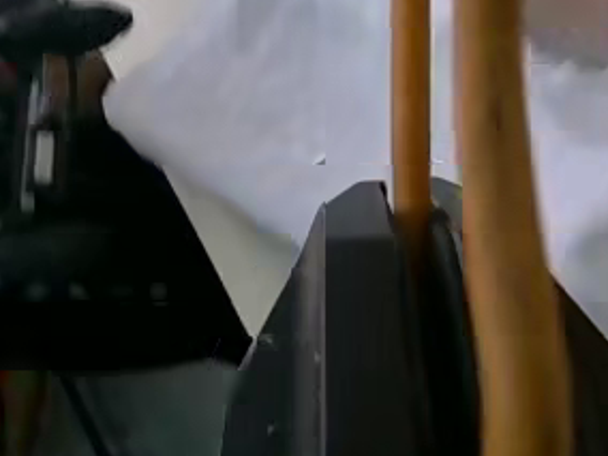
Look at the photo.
**depth from camera for the surface at column 497, row 170
A rough figure will do. Reply in plain English.**
59 millimeters.

**What's the distance from my viewpoint to the surface at column 18, row 133? A rough figure will do. Reply in plain English.**
323 millimeters from the camera.

**How much is the distance from the surface at column 249, row 99 to the surface at column 497, row 170? A rough figure will do. Reply in plain English.**
roughly 301 millimeters

**Guess how far the surface at column 290, row 339 is from the lens. A rough figure will do. Reply in plain English.**
The camera is 70 millimeters from the surface at column 290, row 339.

**Assess if the surface at column 247, row 35 is at a larger distance from the camera than the surface at column 482, row 90.**
Yep.

**camera to the surface at column 249, row 99 distance pls
A rough figure will do. Reply in plain English.**
It's about 354 millimeters away.

**Camera distance of the surface at column 26, row 71? A rough figure will do. Reply in plain English.**
It's 319 millimeters away.

